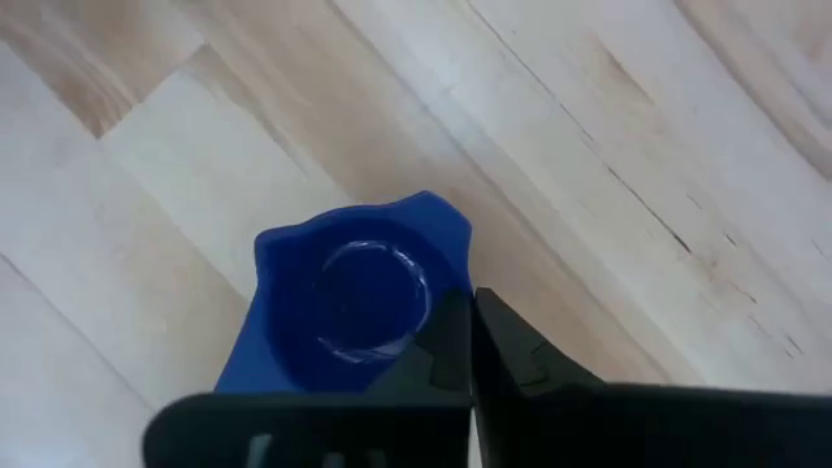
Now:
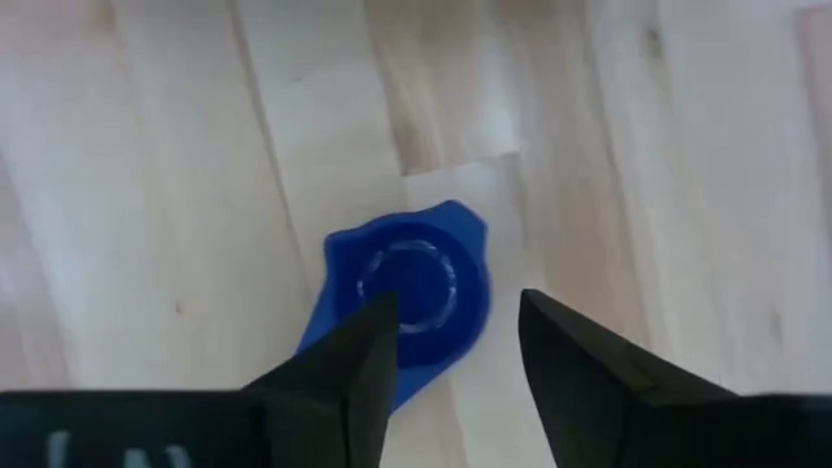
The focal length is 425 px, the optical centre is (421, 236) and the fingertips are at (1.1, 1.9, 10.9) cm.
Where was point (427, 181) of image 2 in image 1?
[125, 128]
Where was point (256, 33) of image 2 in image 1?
out of view
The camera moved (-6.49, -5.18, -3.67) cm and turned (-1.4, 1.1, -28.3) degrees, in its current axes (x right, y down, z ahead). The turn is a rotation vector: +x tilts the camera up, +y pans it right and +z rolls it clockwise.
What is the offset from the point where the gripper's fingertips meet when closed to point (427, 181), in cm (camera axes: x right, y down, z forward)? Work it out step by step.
Same point in image 1: (125, 128)
Lens distortion: small
With the camera's turn undone = (125, 128) rotated by (1.4, -1.1, 28.3) degrees = (201, -17)
Disparity in x = 201 - 427 = -226 px
Pixels from centre = 201 - 421 = -220 px
Depth = (focal length * move right - pixels from centre * move ahead) / disparity = (425 * (-6.49) - (-220) * (-3.67)) / (-226) = (-2758.25 - 807.4) / (-226) = -3565.65 / (-226) = 15.8 cm
Right of the camera = (x - centre x) * depth / focal length = (427 - 421) * 15.8 / 425 = 0.2 cm
Down from the camera = (y - centre y) * depth / focal length = (181 - 236) * 15.8 / 425 = -2.0 cm
From the fingertips = (right, down, depth) - fingertips = (0.2, -2.0, 15.8) - (1.1, 1.9, 10.9) = (-0.9, -3.9, 4.9) cm
Between the fingers? no
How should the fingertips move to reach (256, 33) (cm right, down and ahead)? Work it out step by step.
Same point in image 1: out of view, so can't triangulate
Depth by eye ≈ 15.2 cm
Right of the camera ≈ -6.0 cm
Down from the camera ≈ -7.4 cm
From the fingertips = (right, down, depth) - fingertips = (-6.0, -7.4, 15.2) - (1.1, 1.9, 10.9) = (-7.1, -9.3, 4.3) cm
Between the fingers? no
